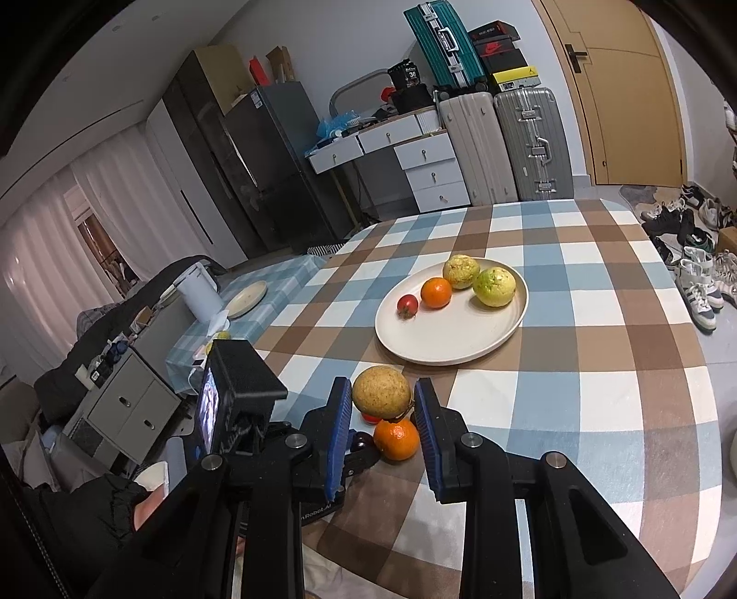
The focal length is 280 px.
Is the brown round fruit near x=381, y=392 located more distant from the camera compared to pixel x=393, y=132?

Nope

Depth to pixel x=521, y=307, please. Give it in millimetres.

Roughly 292 millimetres

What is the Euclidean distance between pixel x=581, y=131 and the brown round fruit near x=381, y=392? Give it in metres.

Roughly 2.48 metres

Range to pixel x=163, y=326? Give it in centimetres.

Roughly 102 centimetres

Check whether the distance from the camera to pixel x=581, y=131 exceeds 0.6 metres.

Yep

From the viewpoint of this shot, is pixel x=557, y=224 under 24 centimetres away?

Nope

